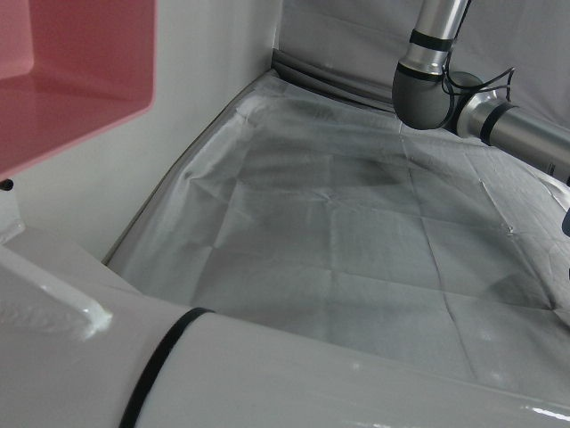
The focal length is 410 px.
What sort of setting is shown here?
It looks like a robot workspace enclosed by plain, pale walls or drapes.
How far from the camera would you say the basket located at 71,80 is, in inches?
12.9
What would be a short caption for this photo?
Robot arm above a creased grey sheet
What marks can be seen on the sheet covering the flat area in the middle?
It has a grid of fold creases and some wrinkles.
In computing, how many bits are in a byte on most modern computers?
Eight
